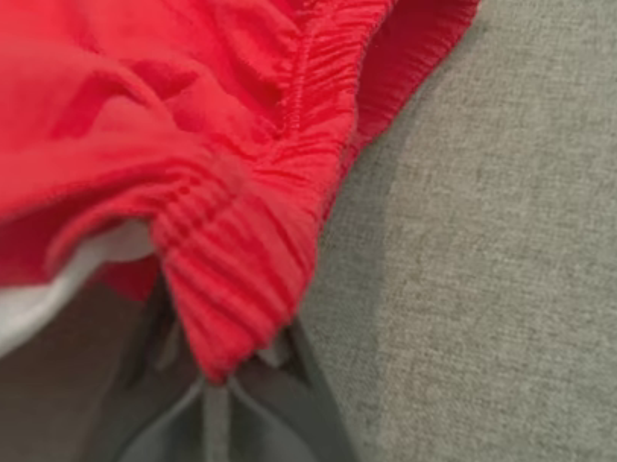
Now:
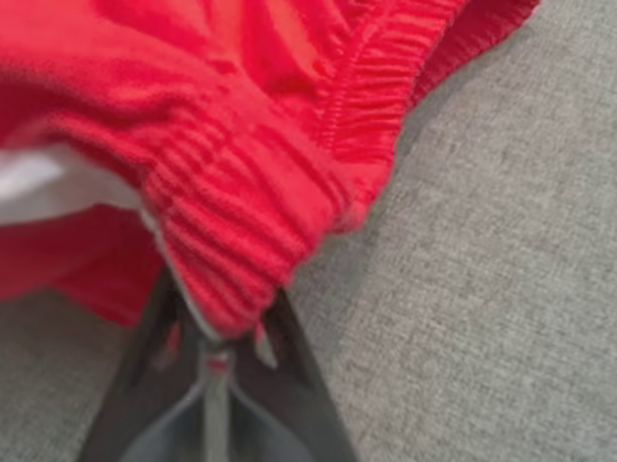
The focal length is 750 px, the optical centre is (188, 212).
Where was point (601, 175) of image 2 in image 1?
[574, 171]
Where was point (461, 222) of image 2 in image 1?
[445, 248]
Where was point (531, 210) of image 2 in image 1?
[510, 221]
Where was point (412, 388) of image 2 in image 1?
[419, 416]
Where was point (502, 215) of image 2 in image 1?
[483, 232]
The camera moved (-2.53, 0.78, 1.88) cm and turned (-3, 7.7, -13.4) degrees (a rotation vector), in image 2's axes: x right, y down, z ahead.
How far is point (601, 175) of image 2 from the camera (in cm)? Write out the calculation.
In image 1: (574, 171)
Lens distortion: small
Without the rotation = (574, 171) rotated by (3, -7.7, 13.4) degrees = (459, 210)
Parallax in x = 459 - 601 = -142 px
Pixels from centre = 459 - 188 = 271 px
Depth = (focal length * move right - pixels from centre * move ahead) / parallax = (750 * (-2.53) - 271 * 1.88) / (-142) = (-1897.5 - 509.48) / (-142) = -2406.98 / (-142) = 17.0 cm
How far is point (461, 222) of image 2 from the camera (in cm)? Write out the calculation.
In image 1: (445, 248)
Lens distortion: small
Without the rotation = (445, 248) rotated by (3, -7.7, 13.4) degrees = (327, 253)
Parallax in x = 327 - 461 = -134 px
Pixels from centre = 327 - 188 = 139 px
Depth = (focal length * move right - pixels from centre * move ahead) / parallax = (750 * (-2.53) - 139 * 1.88) / (-134) = (-1897.5 - 261.32) / (-134) = -2158.82 / (-134) = 16.1 cm
